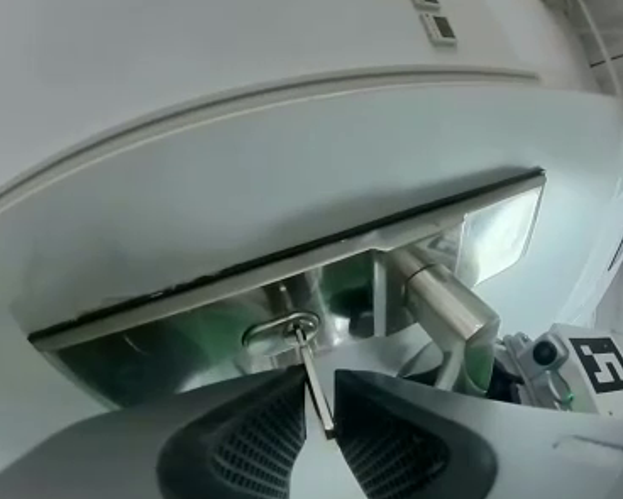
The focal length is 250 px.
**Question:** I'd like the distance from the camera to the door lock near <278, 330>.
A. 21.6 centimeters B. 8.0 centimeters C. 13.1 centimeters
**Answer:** C

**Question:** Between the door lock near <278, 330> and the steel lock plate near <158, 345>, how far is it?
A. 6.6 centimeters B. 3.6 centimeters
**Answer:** A

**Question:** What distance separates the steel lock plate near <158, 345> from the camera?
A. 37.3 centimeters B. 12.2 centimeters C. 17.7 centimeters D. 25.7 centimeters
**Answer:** B

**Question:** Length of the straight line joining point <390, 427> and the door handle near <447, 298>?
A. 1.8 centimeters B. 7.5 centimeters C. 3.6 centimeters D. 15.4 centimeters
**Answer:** B

